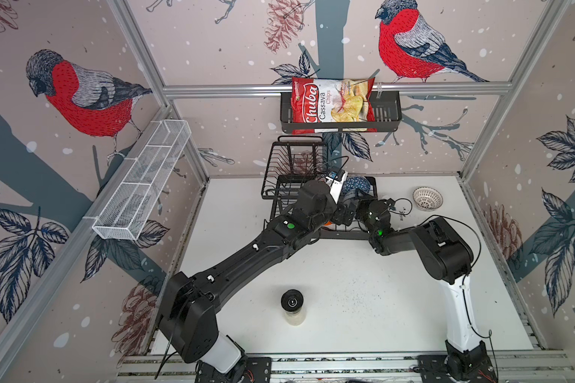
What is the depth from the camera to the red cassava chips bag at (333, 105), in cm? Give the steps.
Physical size ≈ 16.8 cm
Edge pixels: (332, 78), (334, 132)
Size in the image = √((334 - 332)² + (132 - 78)²) = 54 px
Focal length ≈ 270 px
Depth = focal length × physical size / size in the image = 270 × 16.8 / 54 = 84.0 cm
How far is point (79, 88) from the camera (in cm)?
66.4
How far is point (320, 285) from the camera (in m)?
0.908
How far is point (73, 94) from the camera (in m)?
0.647
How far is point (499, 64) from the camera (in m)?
0.920
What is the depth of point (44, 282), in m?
0.539
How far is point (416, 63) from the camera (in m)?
0.930
